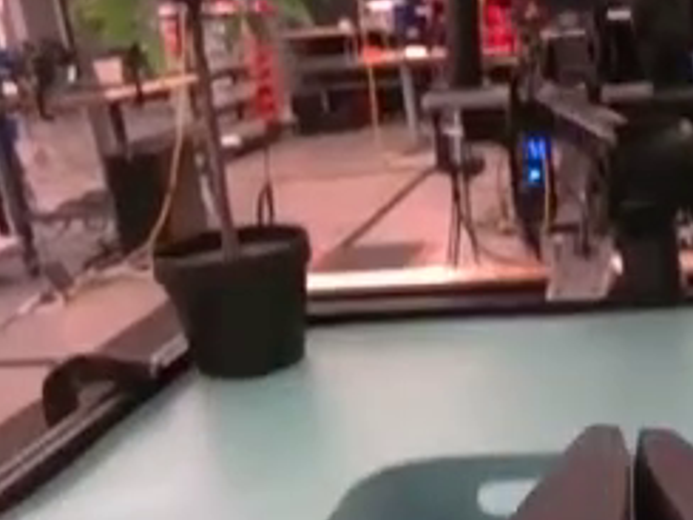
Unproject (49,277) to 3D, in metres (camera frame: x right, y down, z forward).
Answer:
(-1.122, 0.074, 3.914)

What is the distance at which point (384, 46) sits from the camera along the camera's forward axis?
455.6 centimetres

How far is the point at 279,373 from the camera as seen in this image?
735 millimetres

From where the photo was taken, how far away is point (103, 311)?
3412mm

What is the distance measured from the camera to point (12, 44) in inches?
177.70

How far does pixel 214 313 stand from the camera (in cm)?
73.0

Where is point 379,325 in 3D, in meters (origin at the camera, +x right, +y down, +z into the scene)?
(0.031, 0.056, 0.795)

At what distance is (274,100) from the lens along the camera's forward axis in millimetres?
4707

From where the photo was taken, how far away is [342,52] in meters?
4.627

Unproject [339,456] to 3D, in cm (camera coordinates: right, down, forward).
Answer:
(-0.2, 12.0, 57.2)

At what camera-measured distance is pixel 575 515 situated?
76 millimetres

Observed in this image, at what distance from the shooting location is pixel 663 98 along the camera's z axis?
69.4cm
